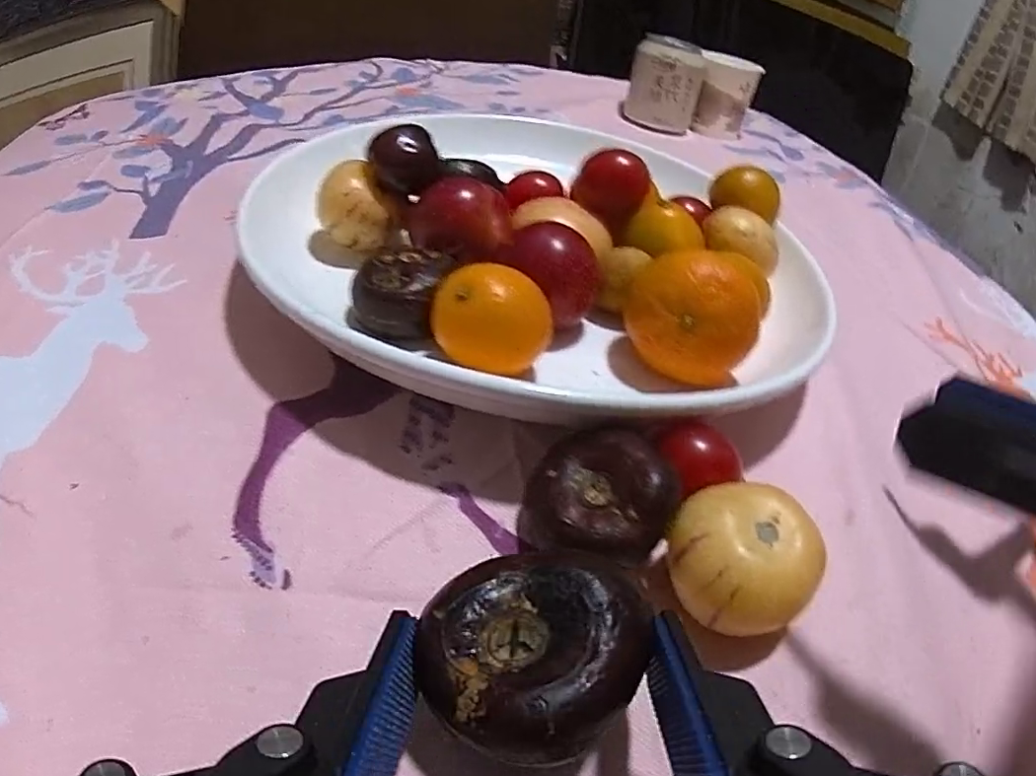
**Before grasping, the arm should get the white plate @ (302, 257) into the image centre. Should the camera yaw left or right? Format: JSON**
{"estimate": "left"}

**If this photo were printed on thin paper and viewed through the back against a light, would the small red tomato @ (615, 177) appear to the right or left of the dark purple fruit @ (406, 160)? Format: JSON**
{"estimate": "left"}

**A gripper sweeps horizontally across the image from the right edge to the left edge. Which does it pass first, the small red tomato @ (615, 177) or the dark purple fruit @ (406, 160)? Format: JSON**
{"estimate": "the small red tomato"}

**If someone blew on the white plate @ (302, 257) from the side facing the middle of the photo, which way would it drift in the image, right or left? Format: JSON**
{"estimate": "left"}

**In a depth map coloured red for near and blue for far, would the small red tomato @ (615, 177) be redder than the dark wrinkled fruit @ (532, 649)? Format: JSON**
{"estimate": "no"}

